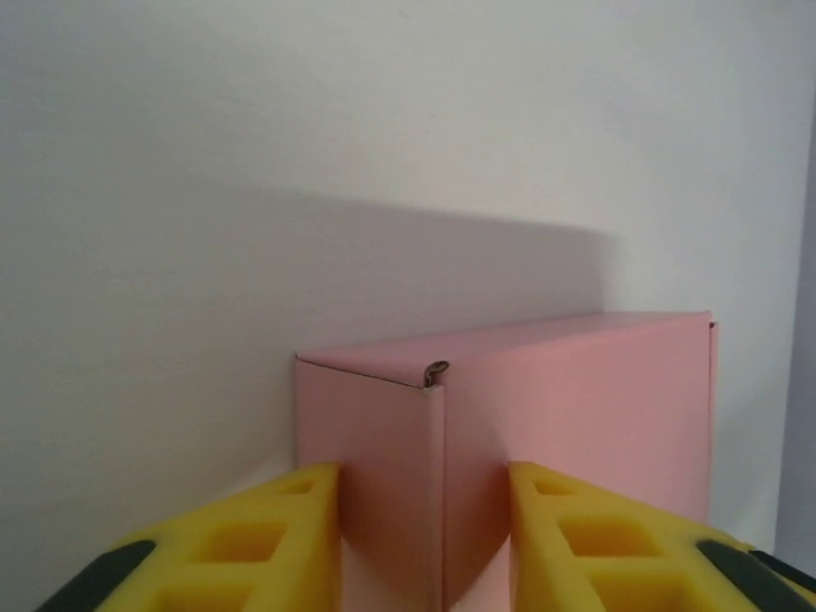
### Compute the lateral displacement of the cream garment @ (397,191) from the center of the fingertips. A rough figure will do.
no cream garment in view

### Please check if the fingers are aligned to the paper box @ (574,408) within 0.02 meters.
no

